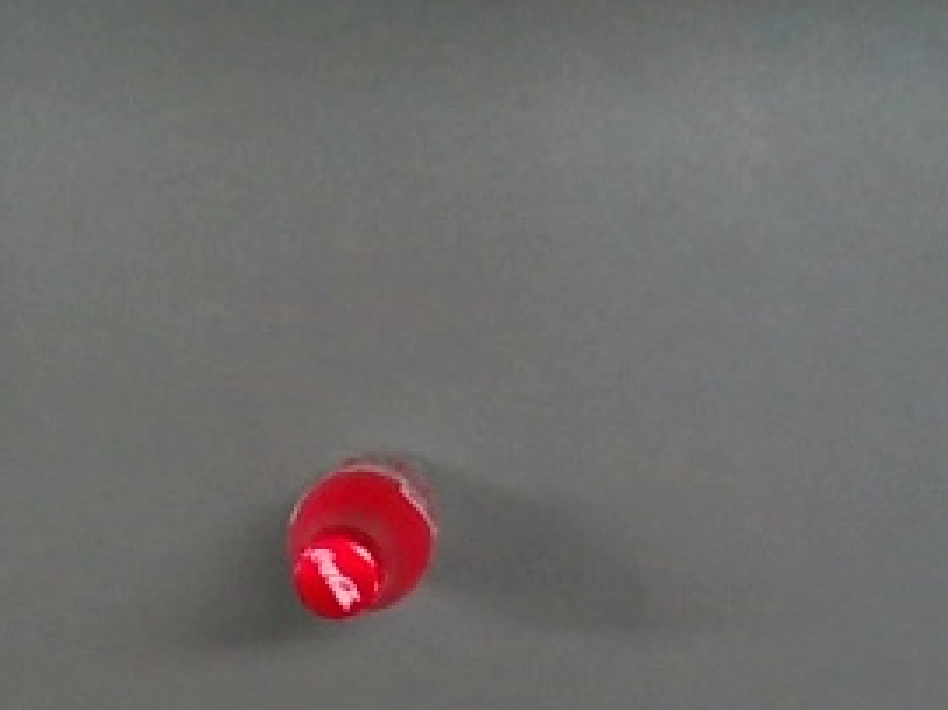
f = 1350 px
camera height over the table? approx. 23.4 inches
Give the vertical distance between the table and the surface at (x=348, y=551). approx. 6.8 inches
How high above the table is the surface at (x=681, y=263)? approx. 0.0 inches
